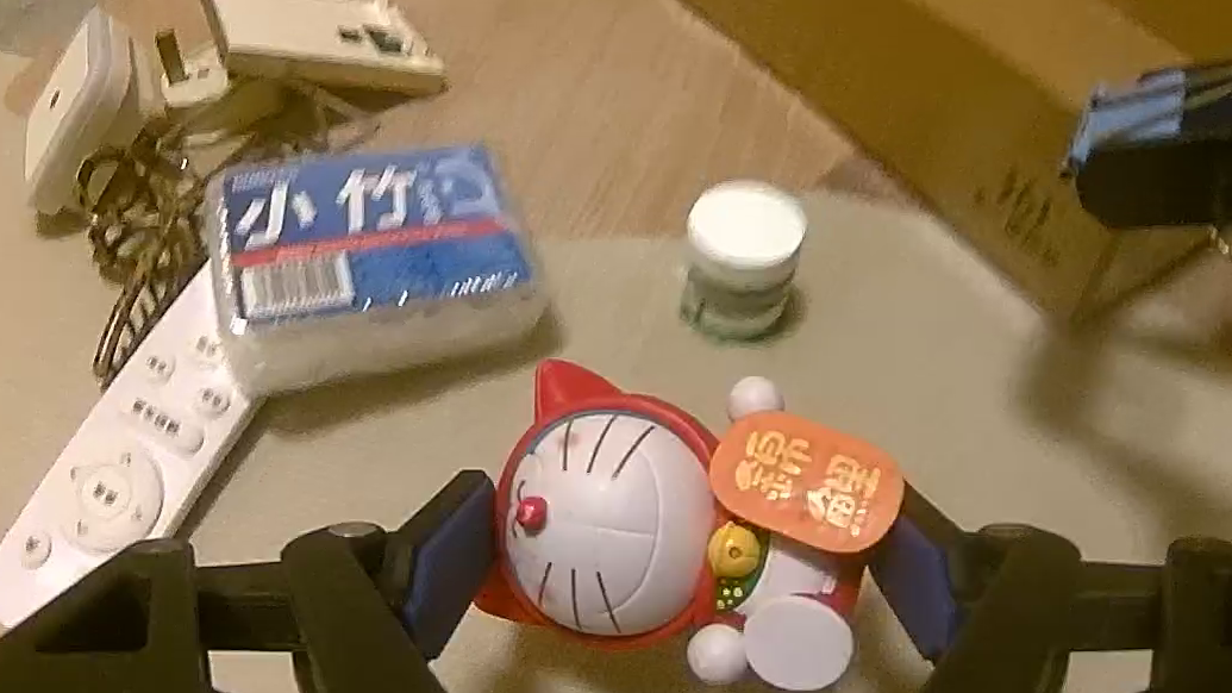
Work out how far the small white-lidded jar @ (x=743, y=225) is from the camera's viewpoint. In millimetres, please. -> 232 millimetres
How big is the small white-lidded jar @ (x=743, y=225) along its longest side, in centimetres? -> 4.3 centimetres
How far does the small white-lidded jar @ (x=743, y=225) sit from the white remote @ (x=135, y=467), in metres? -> 0.169 metres
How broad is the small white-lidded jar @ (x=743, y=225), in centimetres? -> 2.8 centimetres
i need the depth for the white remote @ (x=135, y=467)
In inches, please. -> 7.3 inches
